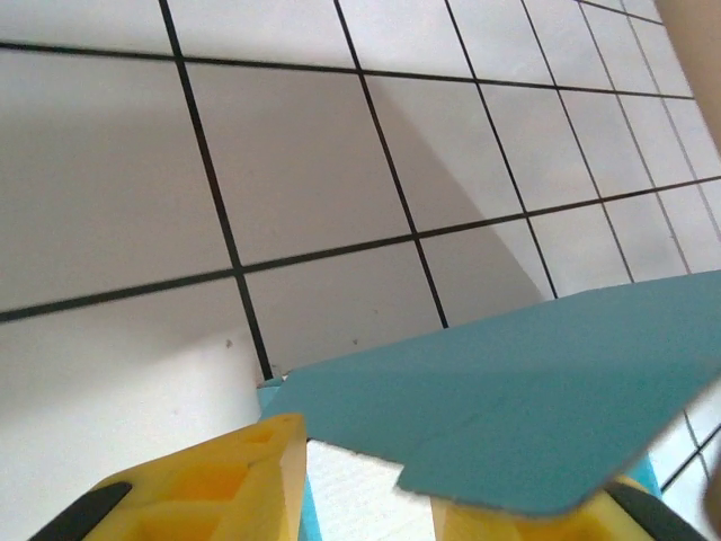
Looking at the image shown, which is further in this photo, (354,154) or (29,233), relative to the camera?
(354,154)

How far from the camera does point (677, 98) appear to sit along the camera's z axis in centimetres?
49.7

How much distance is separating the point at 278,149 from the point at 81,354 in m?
0.12

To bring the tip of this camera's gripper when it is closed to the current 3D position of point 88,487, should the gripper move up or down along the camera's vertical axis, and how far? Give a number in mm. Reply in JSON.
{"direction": "down", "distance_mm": 35}

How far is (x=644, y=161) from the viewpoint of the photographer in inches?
16.22

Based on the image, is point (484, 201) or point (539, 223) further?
point (539, 223)

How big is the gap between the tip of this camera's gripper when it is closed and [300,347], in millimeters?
101

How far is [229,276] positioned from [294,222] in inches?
1.61

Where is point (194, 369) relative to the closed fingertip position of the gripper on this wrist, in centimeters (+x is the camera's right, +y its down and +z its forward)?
(-6.3, 0.2, 7.3)

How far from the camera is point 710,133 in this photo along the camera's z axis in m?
0.52

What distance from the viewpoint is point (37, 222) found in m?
0.15

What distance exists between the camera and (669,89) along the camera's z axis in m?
0.49

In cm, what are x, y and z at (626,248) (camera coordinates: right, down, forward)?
(21.4, -2.0, 35.3)

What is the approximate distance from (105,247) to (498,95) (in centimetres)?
27.4

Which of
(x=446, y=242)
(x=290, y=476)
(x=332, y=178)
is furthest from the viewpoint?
(x=446, y=242)

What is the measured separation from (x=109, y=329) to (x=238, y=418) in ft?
0.19

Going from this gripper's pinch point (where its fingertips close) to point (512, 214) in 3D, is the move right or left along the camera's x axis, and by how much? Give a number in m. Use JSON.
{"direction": "right", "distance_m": 0.098}

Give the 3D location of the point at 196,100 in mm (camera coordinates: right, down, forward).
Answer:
(-72, -76, 197)

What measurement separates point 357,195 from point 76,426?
15.4 cm

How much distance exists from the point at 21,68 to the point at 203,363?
0.13 metres

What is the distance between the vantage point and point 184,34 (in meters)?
0.20

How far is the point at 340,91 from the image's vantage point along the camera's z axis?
0.792 feet

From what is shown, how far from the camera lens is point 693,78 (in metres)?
0.56

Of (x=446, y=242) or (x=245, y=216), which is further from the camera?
(x=446, y=242)

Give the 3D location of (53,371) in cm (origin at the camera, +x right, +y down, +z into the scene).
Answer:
(-10.0, 3.2, 14.5)

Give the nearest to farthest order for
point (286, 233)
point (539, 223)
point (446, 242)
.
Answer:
point (286, 233) → point (446, 242) → point (539, 223)

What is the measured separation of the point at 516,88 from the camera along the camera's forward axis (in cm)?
33.2
